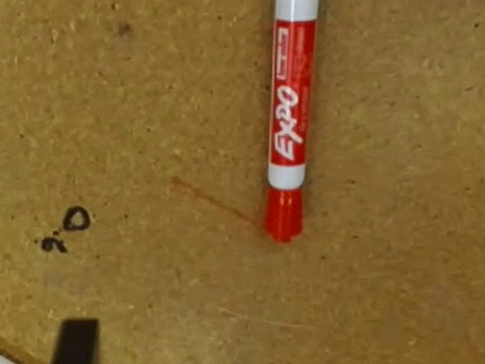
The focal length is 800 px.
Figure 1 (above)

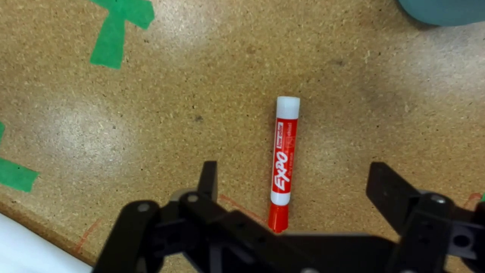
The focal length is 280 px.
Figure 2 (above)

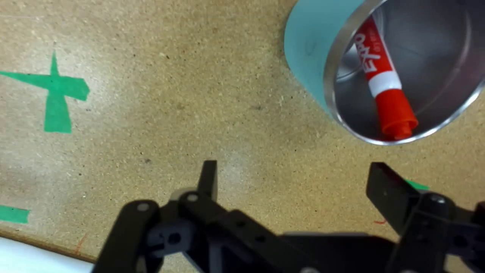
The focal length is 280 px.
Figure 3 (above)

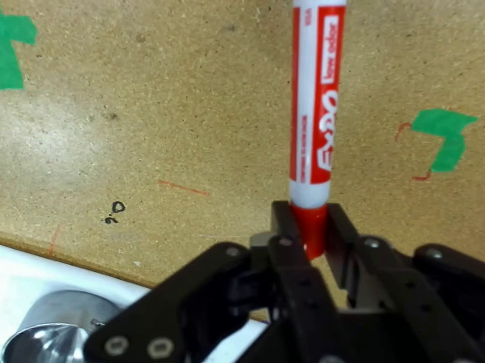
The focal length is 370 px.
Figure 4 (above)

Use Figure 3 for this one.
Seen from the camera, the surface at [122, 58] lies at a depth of 23.8 cm.
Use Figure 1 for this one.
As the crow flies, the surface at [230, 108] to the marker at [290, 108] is 3.0 cm.
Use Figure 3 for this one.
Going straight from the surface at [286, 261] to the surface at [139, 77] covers 22.2 cm.
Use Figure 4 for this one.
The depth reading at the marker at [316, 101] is 13.7 cm.
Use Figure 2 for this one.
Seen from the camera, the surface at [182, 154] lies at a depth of 24.4 cm.
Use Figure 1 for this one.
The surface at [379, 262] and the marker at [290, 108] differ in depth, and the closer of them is the marker at [290, 108].
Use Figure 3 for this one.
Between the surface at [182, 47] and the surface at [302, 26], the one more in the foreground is the surface at [302, 26].
